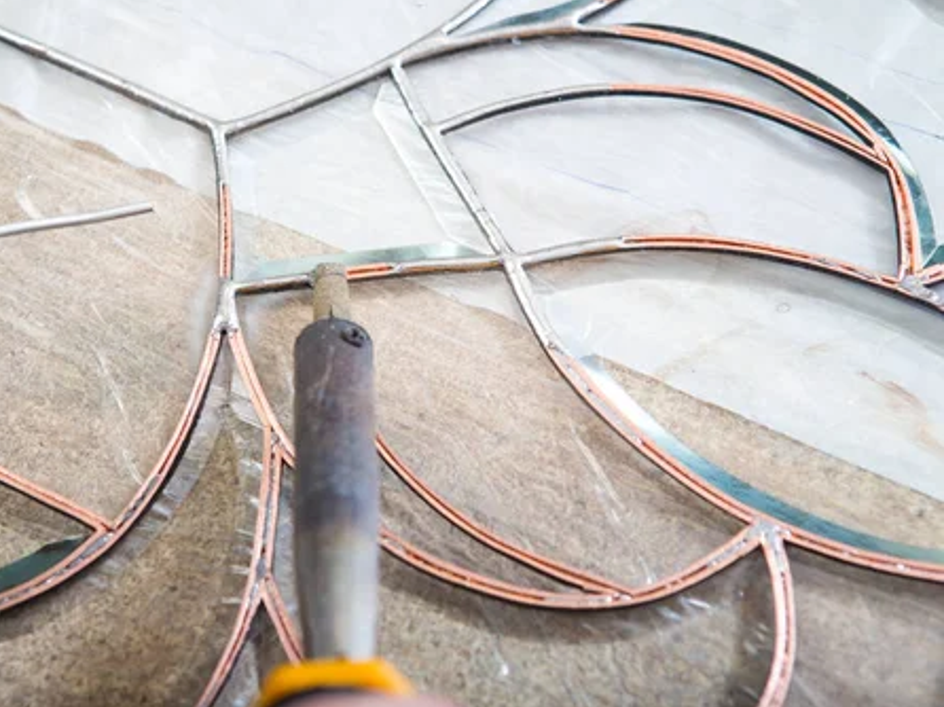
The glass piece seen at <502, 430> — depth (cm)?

36.5 cm

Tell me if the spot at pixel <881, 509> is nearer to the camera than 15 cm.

nope

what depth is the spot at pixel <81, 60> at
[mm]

418 mm

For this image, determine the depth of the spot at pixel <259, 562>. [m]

0.342 m

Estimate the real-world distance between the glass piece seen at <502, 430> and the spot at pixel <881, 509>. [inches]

3.1 in

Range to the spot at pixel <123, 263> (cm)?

38.5 cm

